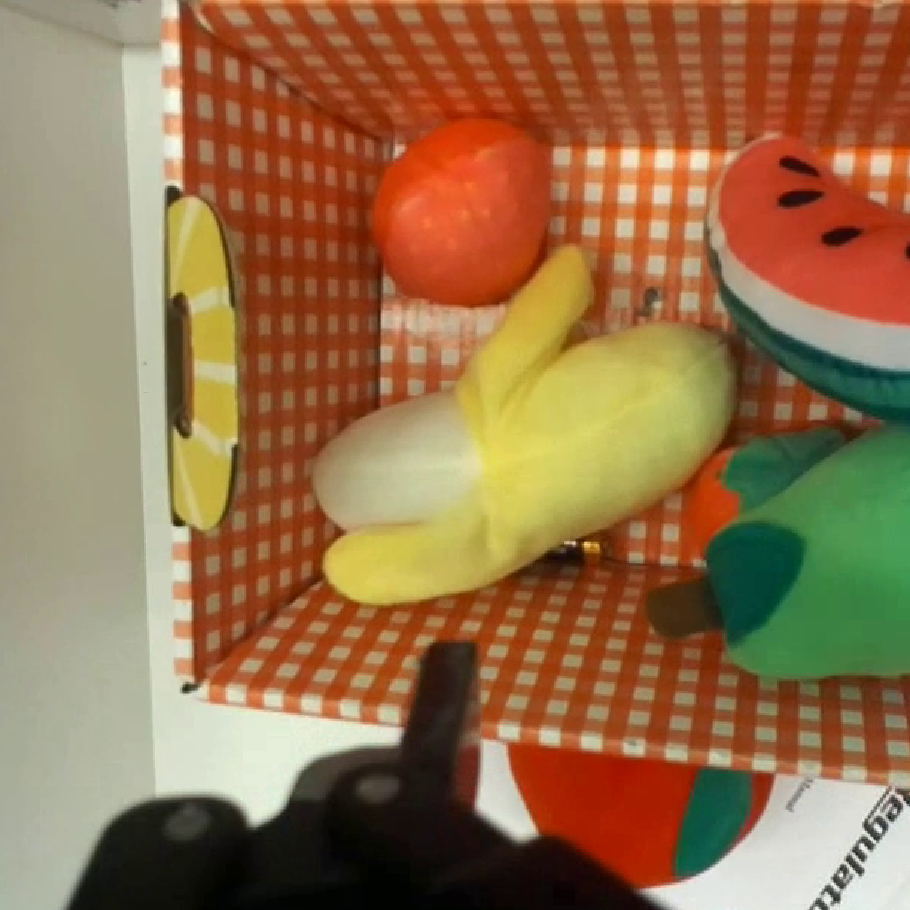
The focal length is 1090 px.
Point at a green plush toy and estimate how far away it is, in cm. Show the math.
Pixel: (886, 575)
Opposite edges: (828, 455), (868, 675)
Size in pixels = √((868 − 828)² + (675 − 455)²) = 224 px
True size ≈ 5.5 cm
Distance = focal length × true size ÷ size in pixels = 1090 × 5.5 ÷ 224 = 26.8 cm
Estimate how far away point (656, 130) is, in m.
0.320
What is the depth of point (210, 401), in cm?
25.8
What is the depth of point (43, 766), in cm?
36.0
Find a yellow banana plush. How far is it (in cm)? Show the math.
Pixel: (575, 429)
Opposite edges: (349, 596), (670, 324)
Size in pixels = √((670 − 349)² + (596 − 324)²) = 421 px
True size ≈ 12.0 cm
Distance = focal length × true size ÷ size in pixels = 1090 × 12.0 ÷ 421 = 31.1 cm
